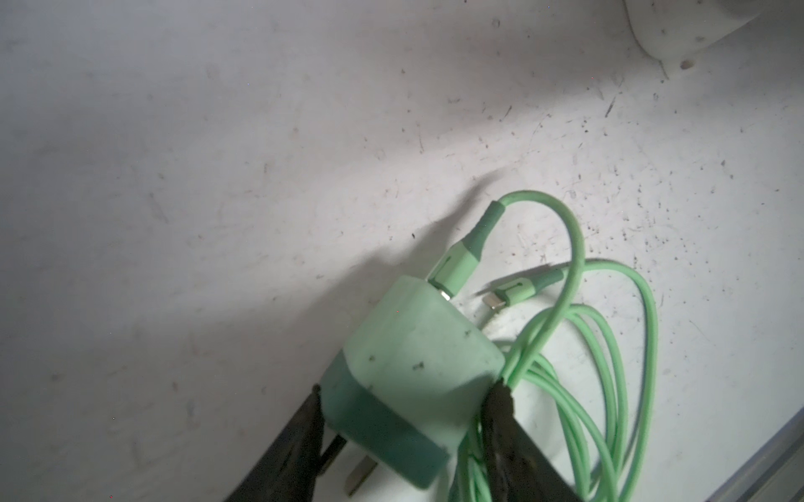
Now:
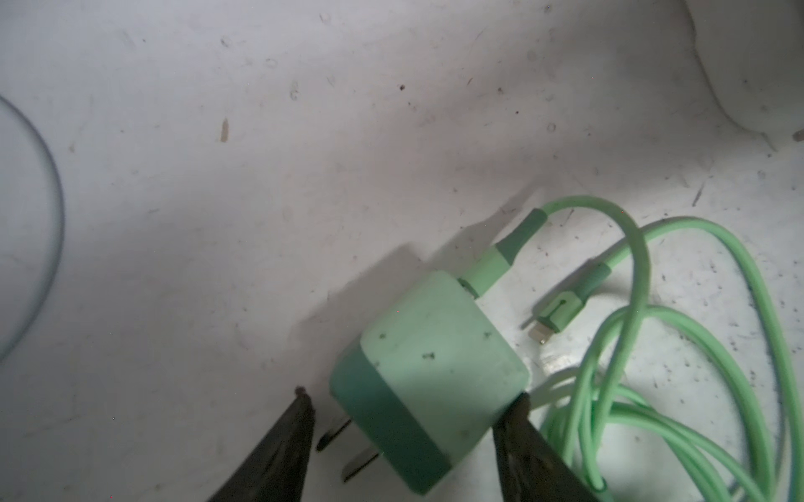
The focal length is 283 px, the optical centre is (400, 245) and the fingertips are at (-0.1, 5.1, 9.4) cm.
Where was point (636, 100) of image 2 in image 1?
[569, 11]
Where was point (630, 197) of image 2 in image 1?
[559, 100]
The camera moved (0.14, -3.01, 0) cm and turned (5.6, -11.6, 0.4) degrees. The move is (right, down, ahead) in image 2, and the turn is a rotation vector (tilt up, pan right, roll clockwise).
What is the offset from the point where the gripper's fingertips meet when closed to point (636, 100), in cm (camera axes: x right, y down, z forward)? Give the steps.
In image 1: (569, 11)
Lens distortion: small
Without the rotation = (569, 11) rotated by (-5.6, 11.6, -0.4) degrees = (638, 22)
Shift in y = 22 - 100 = -78 px
Pixels from centre = 22 - 245 = -223 px
Depth = (focal length × move down - pixels from centre × move ahead) / shift = (283 × (-3.01) - (-223) × 0) / (-78) = (-851.83 - 0) / (-78) = -851.83 / (-78) = 10.9 cm
Right of the camera ≈ 9.1 cm
Down from the camera ≈ -5.2 cm
From the fingertips = (right, down, depth) - fingertips = (9.1, -5.2, 10.9) - (-0.1, 5.1, 9.4) = (9.2, -10.3, 1.5) cm
Would closing now pinch that exact spot? no
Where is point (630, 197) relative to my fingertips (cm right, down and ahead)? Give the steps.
In image 1: (559, 100)
Lens distortion: small, but non-square pixels can throw off triangulation
Depth by eye ≈ 11.3 cm
Right of the camera = (x - centre x) × depth / focal length = (630 - 400) × 11.3 / 283 = 9.2 cm
Down from the camera = (y - centre y) × depth / focal length = (197 - 245) × 11.3 / 283 = -1.9 cm
From the fingertips = (right, down, depth) - fingertips = (9.2, -1.9, 11.3) - (-0.1, 5.1, 9.4) = (9.3, -7.0, 1.9) cm
Would closing now pinch that exact spot? no
